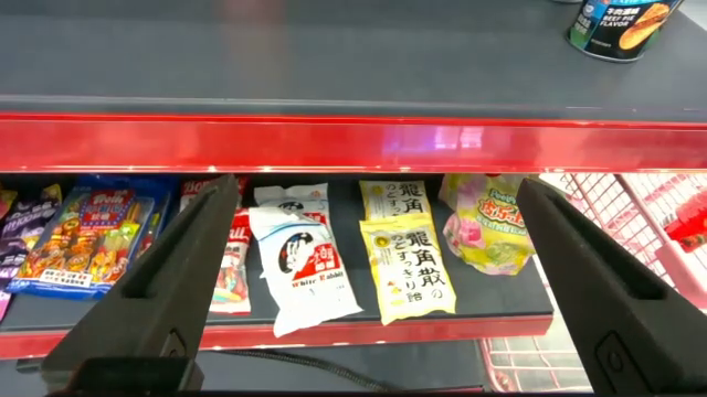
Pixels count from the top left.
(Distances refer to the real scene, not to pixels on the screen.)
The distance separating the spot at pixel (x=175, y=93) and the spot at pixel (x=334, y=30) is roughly 13.7 centimetres.
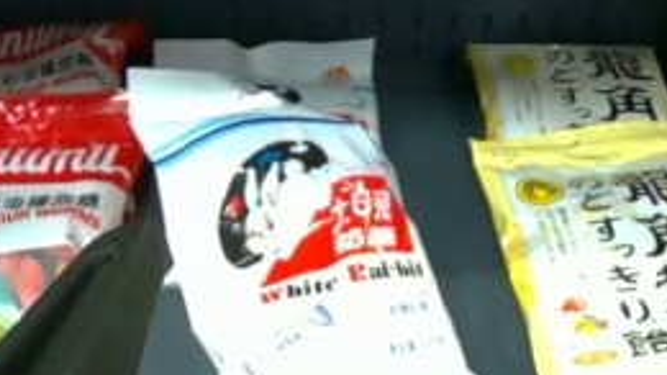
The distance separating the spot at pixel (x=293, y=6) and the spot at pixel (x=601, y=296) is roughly 27.7 centimetres.
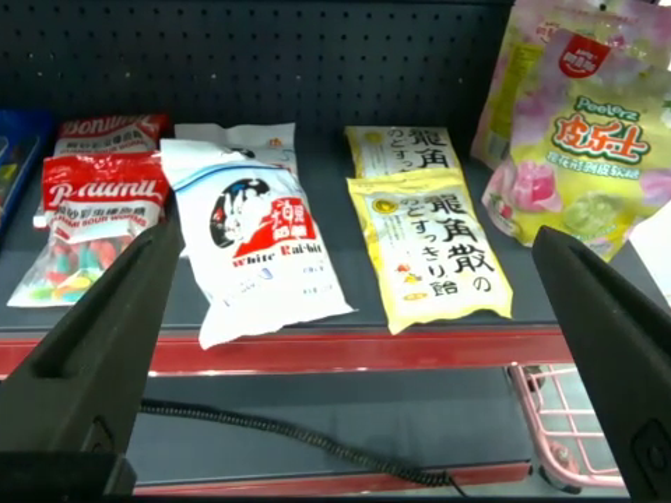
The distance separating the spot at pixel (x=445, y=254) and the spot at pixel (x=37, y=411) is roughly 40.8 centimetres.
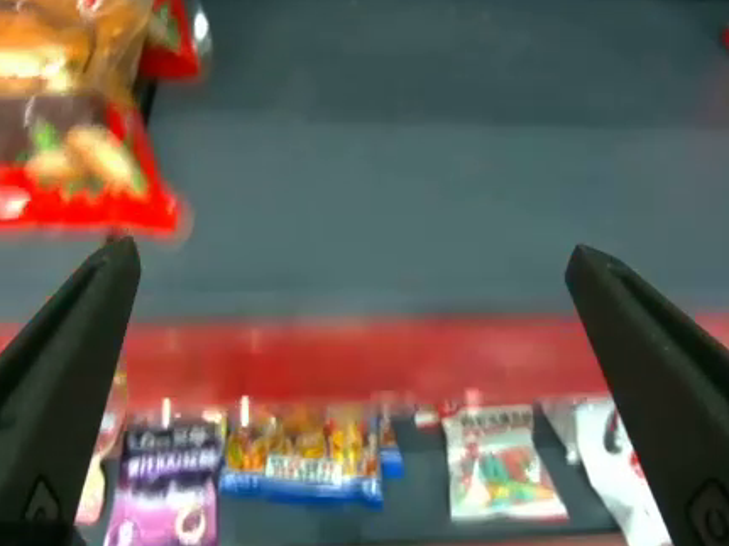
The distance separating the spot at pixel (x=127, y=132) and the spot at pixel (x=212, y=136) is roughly 5.2 centimetres.
